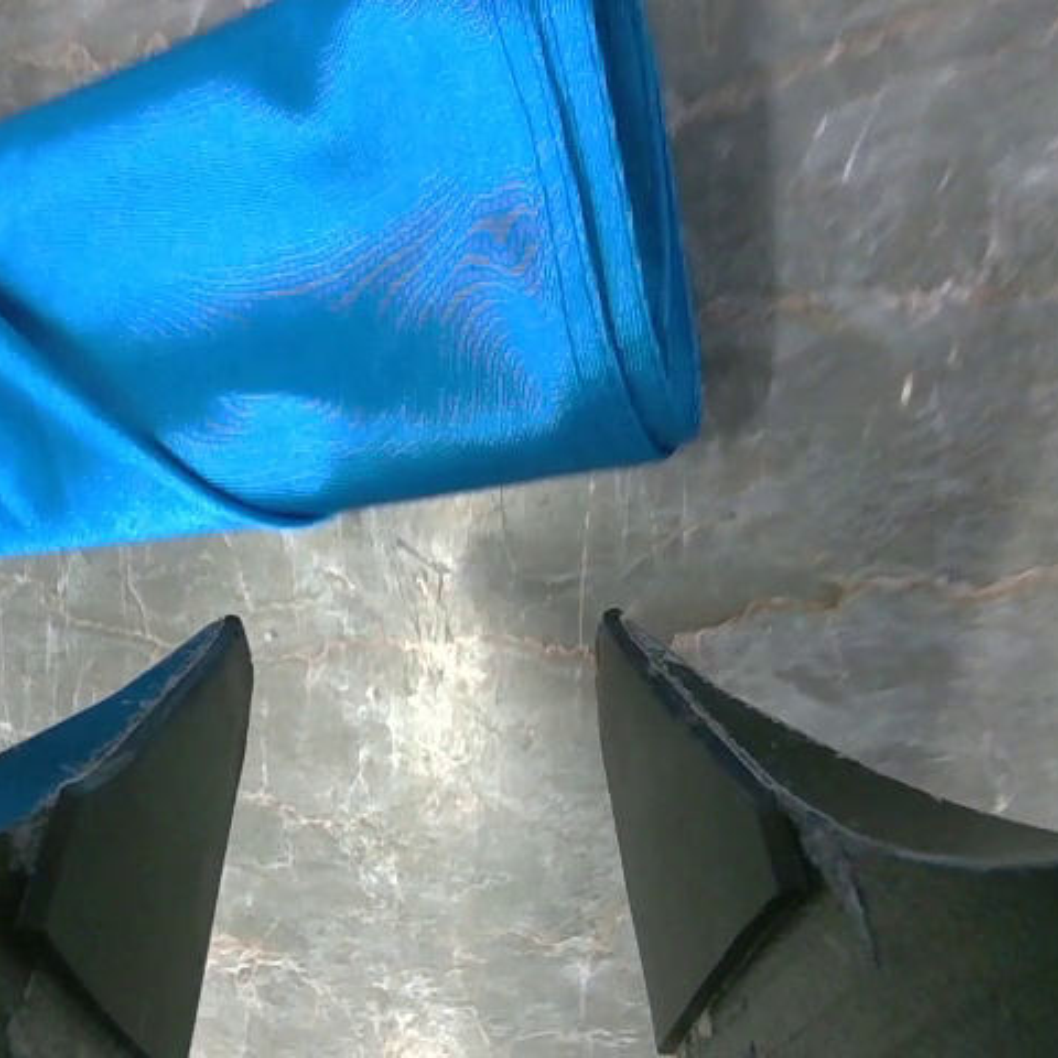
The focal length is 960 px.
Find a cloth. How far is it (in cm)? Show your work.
Location: (276, 292)
Opposite edges: (142, 65), (217, 531)
Apparent size = √((217 - 142)² + (531 - 65)²) = 472 px
Physical size ≈ 8.8 cm
Distance = focal length · physical size / apparent size = 960 · 8.8 / 472 = 17.9 cm
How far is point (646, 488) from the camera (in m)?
0.171
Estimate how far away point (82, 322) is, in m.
0.190
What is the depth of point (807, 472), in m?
0.160
